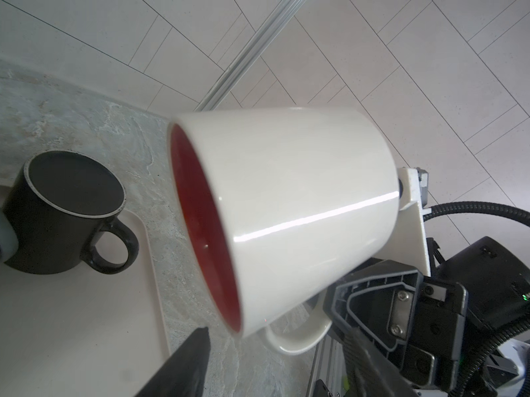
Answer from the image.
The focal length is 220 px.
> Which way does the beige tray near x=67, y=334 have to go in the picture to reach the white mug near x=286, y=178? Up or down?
up
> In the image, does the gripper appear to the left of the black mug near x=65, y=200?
no
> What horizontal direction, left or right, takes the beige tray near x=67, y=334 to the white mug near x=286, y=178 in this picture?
right
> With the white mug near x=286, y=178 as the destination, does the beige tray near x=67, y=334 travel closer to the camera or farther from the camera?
closer
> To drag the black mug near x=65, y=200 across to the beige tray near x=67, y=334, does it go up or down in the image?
down
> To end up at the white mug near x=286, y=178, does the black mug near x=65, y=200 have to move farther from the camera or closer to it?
closer
